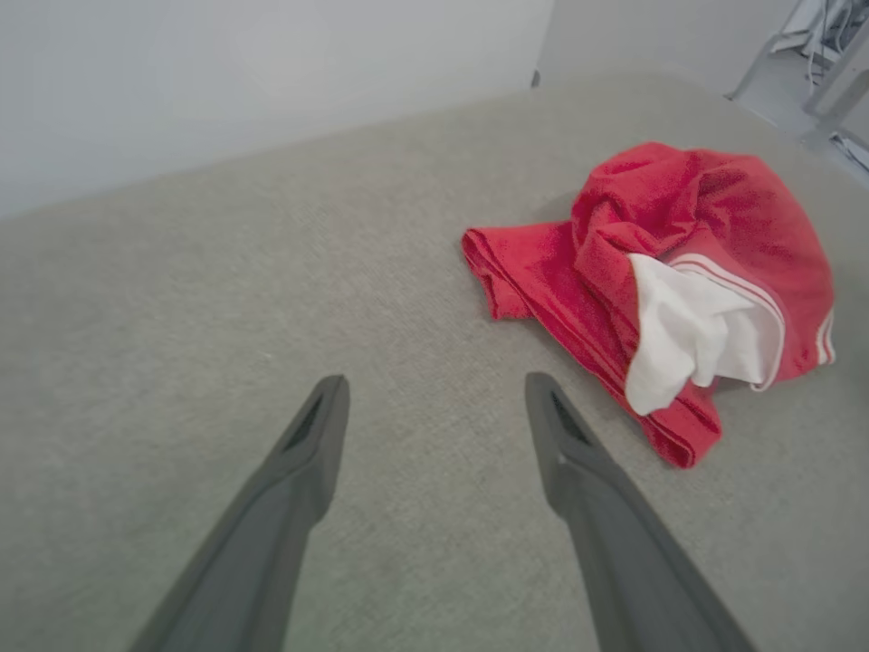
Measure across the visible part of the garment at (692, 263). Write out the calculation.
Real size ≈ 15.3 cm
Opposite edges: (572, 353), (788, 192)
Apparent size = √((788 − 572)² + (353 − 192)²) = 269 px
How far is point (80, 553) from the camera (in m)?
0.161
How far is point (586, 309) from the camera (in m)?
0.257
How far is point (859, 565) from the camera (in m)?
0.229
